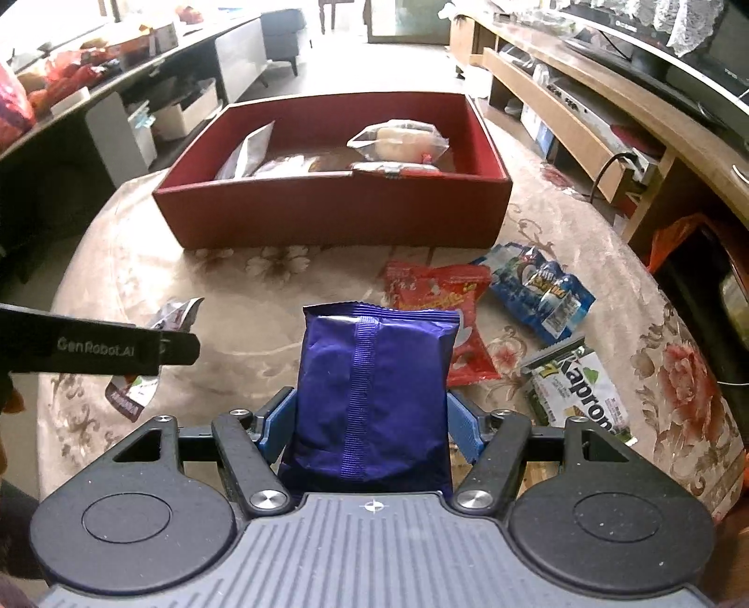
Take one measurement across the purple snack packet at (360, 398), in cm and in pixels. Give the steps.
Real size: about 5.5 cm
Edges: (293, 396), (446, 402)
Size in the image = sqrt((446 - 293)^2 + (402 - 396)^2) = 153 px
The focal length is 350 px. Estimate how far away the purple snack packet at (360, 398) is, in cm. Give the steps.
Distance = focal length * real size / size in the image = 350 * 5.5 / 153 = 12.6 cm
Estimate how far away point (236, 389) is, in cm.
20.7
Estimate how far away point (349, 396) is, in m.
0.121
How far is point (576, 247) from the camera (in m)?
0.266
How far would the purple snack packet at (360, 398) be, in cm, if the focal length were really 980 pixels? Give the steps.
Distance = focal length * real size / size in the image = 980 * 5.5 / 153 = 35.2 cm
